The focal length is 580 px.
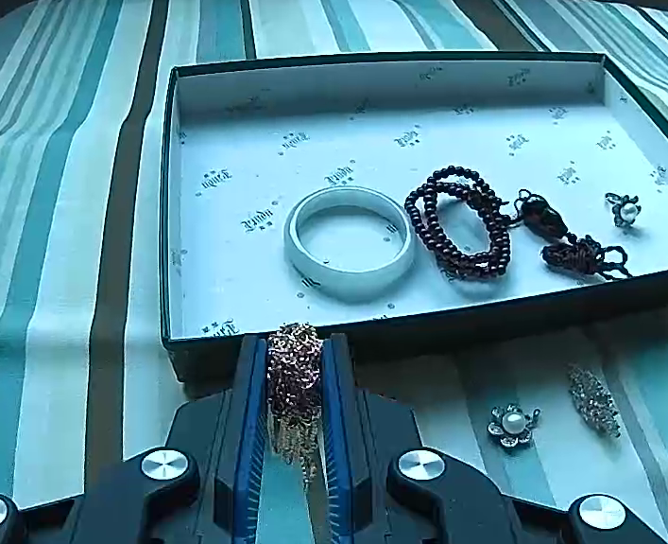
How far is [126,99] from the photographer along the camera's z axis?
0.41 meters

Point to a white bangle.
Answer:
(351, 243)

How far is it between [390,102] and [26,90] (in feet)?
0.98

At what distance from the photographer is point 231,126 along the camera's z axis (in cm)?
36.6

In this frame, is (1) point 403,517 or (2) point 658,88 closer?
(1) point 403,517

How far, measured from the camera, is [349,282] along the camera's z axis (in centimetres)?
28.2

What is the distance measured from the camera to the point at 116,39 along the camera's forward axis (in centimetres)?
47.9

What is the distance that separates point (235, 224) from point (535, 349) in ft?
0.56

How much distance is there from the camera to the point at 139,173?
1.101 ft

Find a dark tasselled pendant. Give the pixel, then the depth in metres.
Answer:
(563, 237), 0.321 metres

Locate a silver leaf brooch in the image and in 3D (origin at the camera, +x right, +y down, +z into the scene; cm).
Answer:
(593,399), at (12.0, 6.1, 24.6)

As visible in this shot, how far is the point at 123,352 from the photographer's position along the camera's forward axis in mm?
257

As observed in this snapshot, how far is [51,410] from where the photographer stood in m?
0.23

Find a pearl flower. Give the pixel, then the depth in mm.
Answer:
(625, 209), 320 mm

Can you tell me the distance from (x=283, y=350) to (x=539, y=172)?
0.930 feet

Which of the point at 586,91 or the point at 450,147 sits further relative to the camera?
the point at 586,91

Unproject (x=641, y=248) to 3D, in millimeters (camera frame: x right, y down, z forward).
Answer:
(186, -10, 317)

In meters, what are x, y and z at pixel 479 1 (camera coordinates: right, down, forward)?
(0.162, -0.288, 0.566)

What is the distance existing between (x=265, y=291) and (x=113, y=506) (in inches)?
8.62

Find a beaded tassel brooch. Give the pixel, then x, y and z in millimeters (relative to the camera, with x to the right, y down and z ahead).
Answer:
[292, 389], at (-9, 25, 122)

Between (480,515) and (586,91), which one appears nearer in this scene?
(480,515)

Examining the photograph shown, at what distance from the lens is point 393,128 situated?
1.233 feet

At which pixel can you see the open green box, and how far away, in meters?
(445, 332), 0.252 meters
